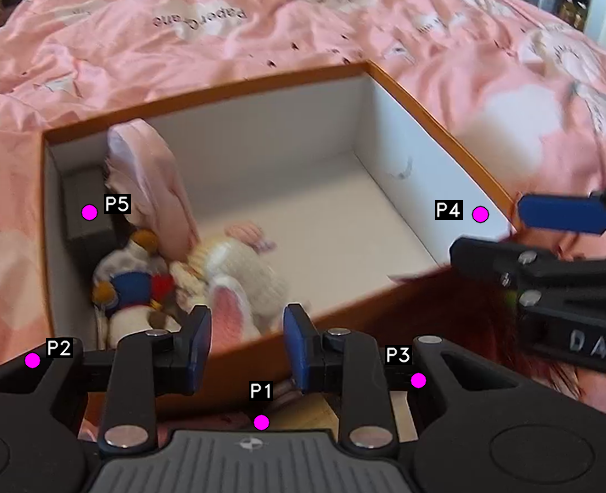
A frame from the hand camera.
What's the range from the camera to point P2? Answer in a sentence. The depth is 3.0 in.
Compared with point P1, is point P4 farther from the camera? yes
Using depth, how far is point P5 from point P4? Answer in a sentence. My estimate is 11.6 in.
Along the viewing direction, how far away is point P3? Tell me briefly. Maybe 3.7 in.
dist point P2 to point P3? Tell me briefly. Straight line: 3.5 in.
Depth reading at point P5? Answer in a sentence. Its depth is about 10.9 in.
